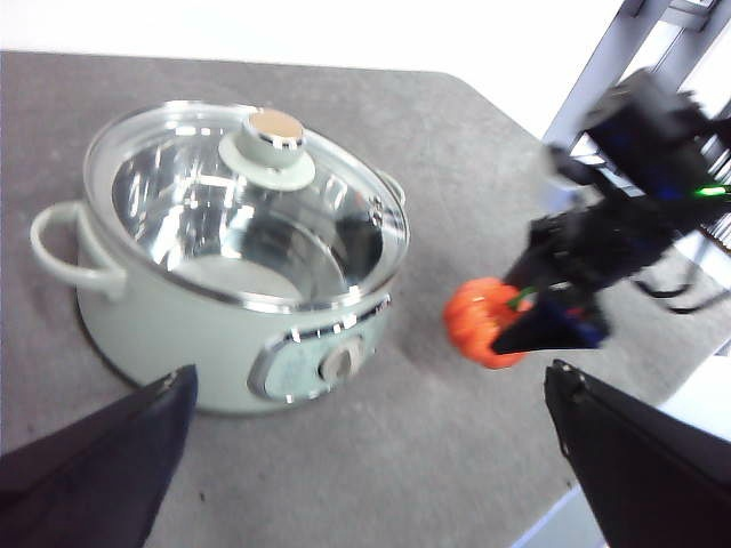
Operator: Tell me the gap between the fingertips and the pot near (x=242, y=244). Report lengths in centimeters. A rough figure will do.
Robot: It's 40 centimetres.
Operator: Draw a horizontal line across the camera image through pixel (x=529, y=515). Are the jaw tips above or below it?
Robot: The jaw tips appear above pixel (x=529, y=515) in the camera image.
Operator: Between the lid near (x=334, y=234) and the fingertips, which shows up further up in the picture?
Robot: The lid near (x=334, y=234) is further up in the picture.
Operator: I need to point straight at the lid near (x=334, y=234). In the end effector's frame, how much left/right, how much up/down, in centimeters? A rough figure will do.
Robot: Move the gripper 4 centimetres to the left and 6 centimetres down.
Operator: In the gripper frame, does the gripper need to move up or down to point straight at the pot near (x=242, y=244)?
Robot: In the tool frame, the vertical direction toward the pot near (x=242, y=244) is down.
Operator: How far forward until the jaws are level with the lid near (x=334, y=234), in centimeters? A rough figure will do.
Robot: Estimated 36 centimetres.
